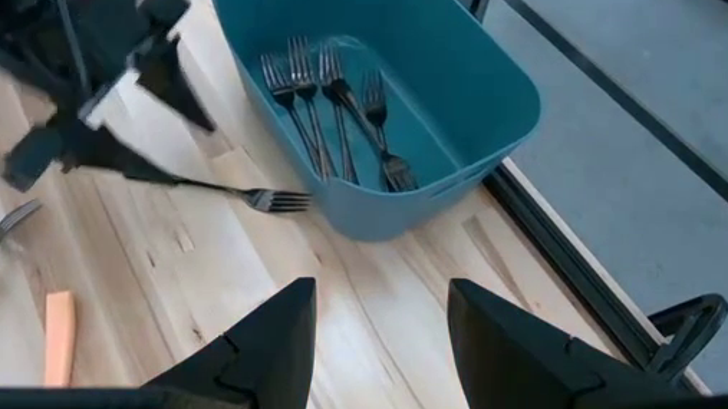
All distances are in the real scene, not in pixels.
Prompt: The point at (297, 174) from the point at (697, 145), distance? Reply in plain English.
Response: About 1.74 meters, straight-line.

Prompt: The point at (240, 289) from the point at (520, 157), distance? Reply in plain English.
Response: About 1.34 meters, straight-line.

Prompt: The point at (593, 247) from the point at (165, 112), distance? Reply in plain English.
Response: About 1.31 meters, straight-line.

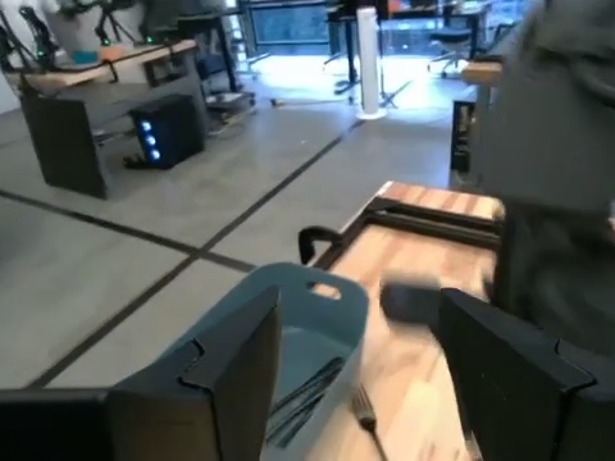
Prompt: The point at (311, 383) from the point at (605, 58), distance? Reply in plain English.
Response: About 0.50 meters, straight-line.

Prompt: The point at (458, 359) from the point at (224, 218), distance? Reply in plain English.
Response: About 2.52 meters, straight-line.

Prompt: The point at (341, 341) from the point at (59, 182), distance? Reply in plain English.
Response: About 3.29 meters, straight-line.

